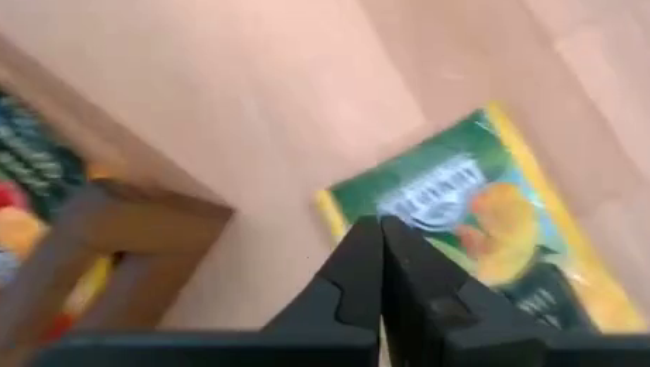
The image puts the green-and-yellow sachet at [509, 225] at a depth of 137mm.
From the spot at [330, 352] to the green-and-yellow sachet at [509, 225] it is 115mm.
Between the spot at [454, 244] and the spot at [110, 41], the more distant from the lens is the spot at [110, 41].
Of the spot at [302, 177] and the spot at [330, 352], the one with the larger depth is the spot at [302, 177].
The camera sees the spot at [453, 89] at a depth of 148mm.
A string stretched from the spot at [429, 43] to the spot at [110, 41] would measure 118mm.
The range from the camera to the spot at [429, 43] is 152mm.
